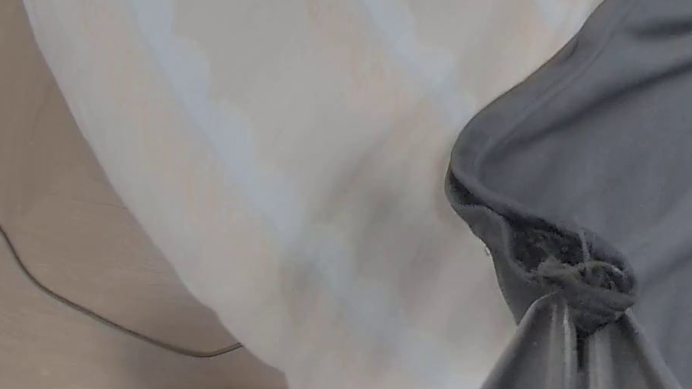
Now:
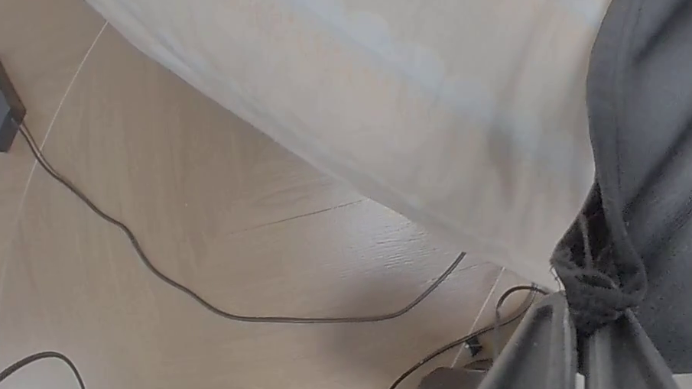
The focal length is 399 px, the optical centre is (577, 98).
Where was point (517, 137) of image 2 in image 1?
[320, 269]
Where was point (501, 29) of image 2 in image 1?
[346, 123]
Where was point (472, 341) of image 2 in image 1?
out of view
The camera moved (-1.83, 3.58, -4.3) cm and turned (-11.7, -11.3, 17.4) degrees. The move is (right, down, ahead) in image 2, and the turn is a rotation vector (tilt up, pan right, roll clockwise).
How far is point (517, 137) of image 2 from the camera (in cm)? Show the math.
Same point in image 1: (320, 269)
Lens distortion: too large to triangulate
Depth ≈ 19.0 cm
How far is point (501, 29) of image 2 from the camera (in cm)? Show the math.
Same point in image 1: (346, 123)
Lens distortion: too large to triangulate
Depth ≈ 19.4 cm
